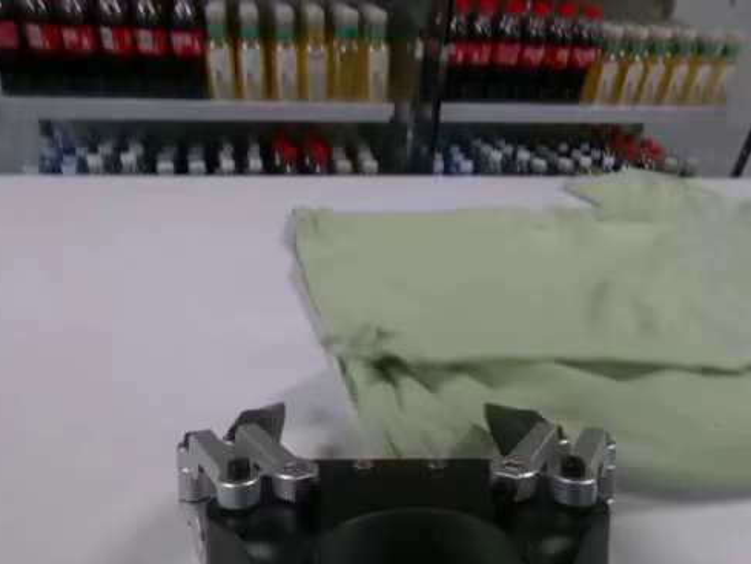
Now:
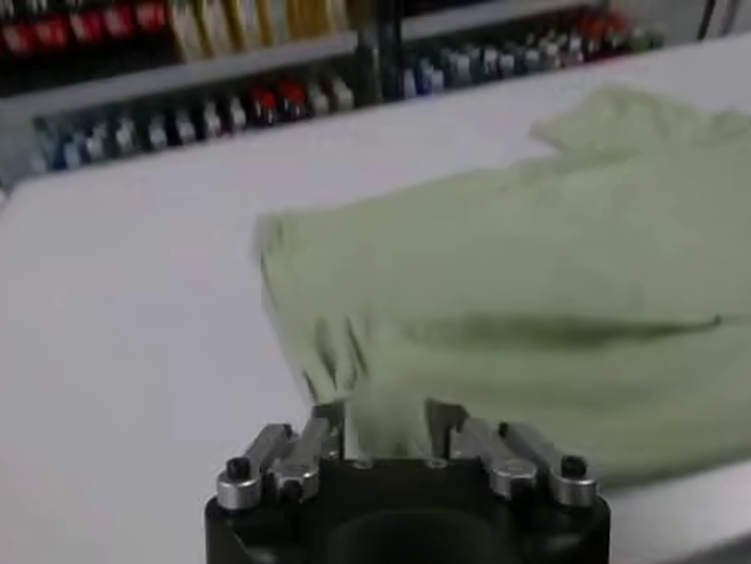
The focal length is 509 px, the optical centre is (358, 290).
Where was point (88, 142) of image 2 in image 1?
[89, 156]
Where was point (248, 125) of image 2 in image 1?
[263, 171]
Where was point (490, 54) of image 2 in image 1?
[523, 154]
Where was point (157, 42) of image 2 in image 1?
[186, 71]
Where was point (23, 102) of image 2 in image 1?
[31, 102]
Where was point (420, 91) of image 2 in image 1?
[447, 172]
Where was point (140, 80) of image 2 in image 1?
[160, 106]
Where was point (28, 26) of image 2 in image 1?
[55, 29]
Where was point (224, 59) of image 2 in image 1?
[254, 102]
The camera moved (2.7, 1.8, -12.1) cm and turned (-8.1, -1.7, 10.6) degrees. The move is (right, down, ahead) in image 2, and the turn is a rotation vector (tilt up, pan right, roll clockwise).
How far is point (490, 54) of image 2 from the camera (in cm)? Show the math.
Match in image 1: (523, 154)
Lens distortion: small
With the camera's turn undone = (523, 154) rotated by (8.1, 1.7, -10.6) degrees = (513, 40)
Parallax in x = 513 - 490 = 23 px
Pixels from centre = 513 - 358 = 155 px
Depth = (focal length · move right - pixels from centre · move ahead) / parallax = (509 · 2.7 - 155 · (-12.1)) / 23 = (1374.3 - (-1875.5)) / 23 = 3249.8 / 23 = 141.3 cm
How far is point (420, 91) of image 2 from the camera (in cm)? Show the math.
Match in image 1: (447, 172)
Lens distortion: small
With the camera's turn undone = (447, 172) rotated by (8.1, 1.7, -10.6) degrees = (436, 76)
Parallax in x = 436 - 420 = 16 px
Pixels from centre = 436 - 358 = 78 px
Depth = (focal length · move right - pixels from centre · move ahead) / parallax = (509 · 2.7 - 78 · (-12.1)) / 16 = (1374.3 - (-943.8)) / 16 = 2318.1 / 16 = 144.9 cm
